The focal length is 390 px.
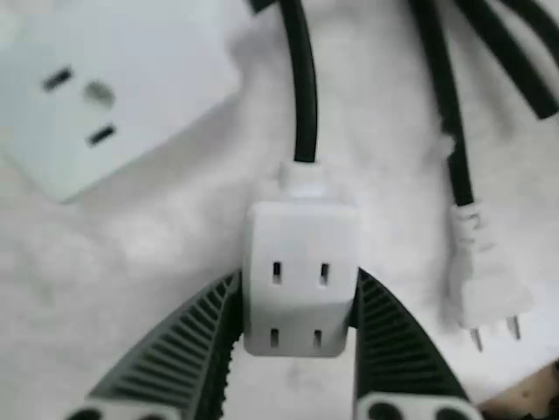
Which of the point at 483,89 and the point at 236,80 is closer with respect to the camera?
the point at 236,80

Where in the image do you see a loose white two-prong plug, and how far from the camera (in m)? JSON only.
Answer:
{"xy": [486, 297], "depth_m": 0.125}

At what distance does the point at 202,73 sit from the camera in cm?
8.3

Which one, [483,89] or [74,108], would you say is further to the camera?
[483,89]

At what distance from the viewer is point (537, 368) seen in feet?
0.503

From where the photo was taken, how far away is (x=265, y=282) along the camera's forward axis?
102 millimetres

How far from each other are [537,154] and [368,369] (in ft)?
0.264

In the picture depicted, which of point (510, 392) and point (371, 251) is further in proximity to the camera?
point (510, 392)

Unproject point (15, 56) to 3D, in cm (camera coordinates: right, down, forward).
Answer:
(-5.3, -3.1, 7.9)

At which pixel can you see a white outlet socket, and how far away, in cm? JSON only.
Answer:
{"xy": [301, 254], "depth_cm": 10.1}

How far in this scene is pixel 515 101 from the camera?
10.7 centimetres

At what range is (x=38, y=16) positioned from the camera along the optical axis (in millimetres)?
92

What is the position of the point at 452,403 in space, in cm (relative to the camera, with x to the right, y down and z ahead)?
(3.2, 3.6, 7.3)

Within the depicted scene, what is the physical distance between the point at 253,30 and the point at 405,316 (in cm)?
8.0

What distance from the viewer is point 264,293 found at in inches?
4.09

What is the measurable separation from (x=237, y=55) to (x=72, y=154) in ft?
0.147

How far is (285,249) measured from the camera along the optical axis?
10.0 centimetres

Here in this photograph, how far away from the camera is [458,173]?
0.367 ft

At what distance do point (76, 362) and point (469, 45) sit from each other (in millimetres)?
158
